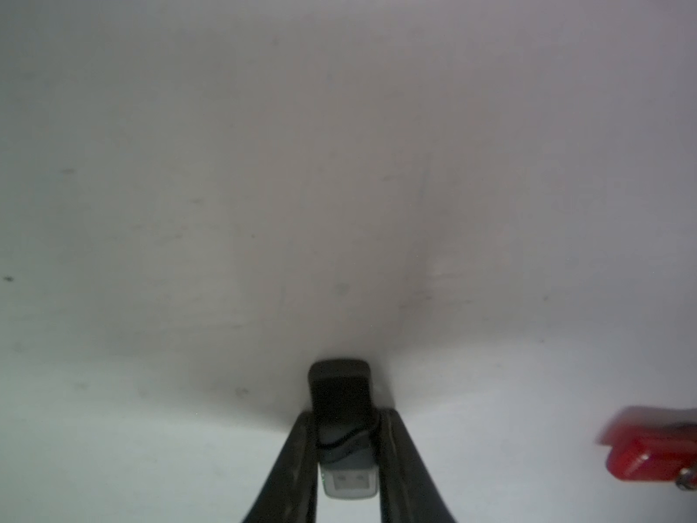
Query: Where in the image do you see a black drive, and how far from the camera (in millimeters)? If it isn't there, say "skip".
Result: (340, 399), 79 mm
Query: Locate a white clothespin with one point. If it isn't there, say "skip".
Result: skip
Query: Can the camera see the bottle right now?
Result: no
